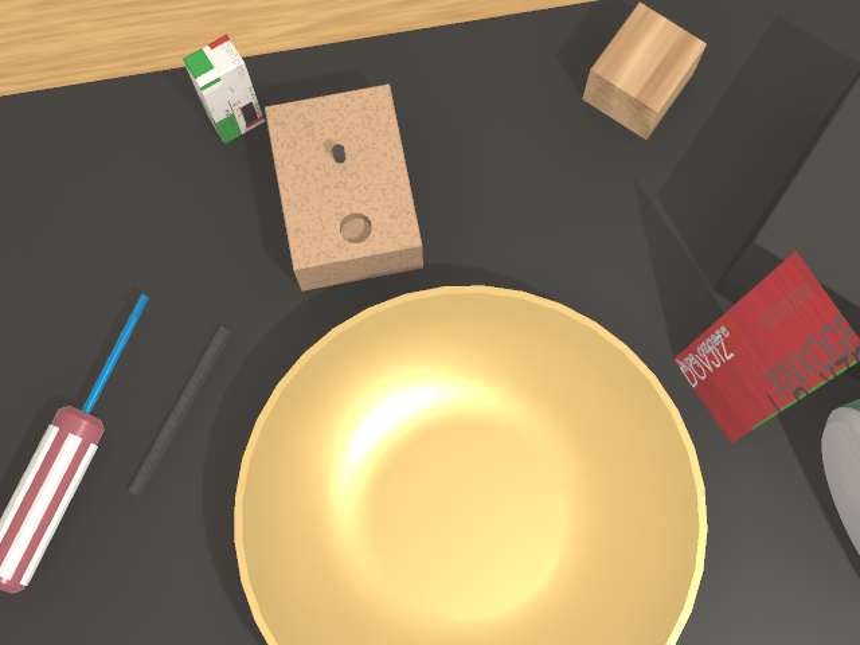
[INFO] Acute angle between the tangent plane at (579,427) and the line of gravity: 61 degrees
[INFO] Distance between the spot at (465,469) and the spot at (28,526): 6.8 inches
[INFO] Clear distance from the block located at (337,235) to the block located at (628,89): 3.3 inches
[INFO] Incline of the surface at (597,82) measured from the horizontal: 89 degrees
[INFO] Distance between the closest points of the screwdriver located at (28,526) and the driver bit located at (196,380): 0.7 inches
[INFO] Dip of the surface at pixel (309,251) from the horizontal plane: 0 degrees
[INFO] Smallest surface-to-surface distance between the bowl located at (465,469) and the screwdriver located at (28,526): 2.6 inches
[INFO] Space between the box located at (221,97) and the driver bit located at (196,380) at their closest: 3.2 inches
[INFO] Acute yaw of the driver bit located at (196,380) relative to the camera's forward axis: 29 degrees
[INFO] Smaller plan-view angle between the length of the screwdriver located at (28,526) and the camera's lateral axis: 66 degrees
